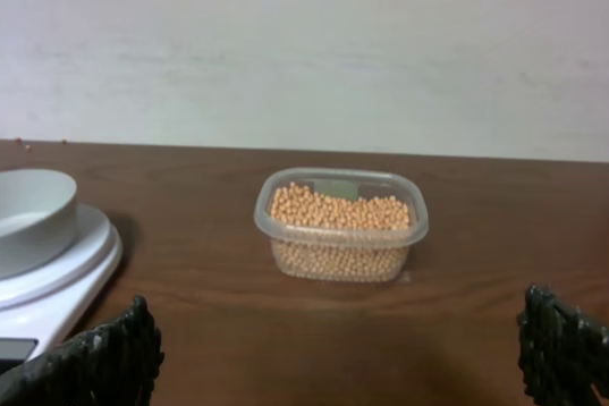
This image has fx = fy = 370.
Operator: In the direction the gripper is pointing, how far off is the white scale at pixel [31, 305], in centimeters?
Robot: roughly 15.6cm
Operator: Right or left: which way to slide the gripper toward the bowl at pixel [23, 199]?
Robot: left
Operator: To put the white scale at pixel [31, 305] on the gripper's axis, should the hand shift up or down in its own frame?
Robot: down
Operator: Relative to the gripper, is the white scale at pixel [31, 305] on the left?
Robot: yep
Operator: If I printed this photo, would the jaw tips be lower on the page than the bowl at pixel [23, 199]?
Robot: yep
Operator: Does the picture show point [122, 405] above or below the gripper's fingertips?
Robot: below
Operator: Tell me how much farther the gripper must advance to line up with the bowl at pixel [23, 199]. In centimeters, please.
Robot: roughly 24.4cm
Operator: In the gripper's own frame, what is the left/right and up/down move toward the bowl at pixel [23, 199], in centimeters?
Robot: 29.6cm left and 7.1cm down
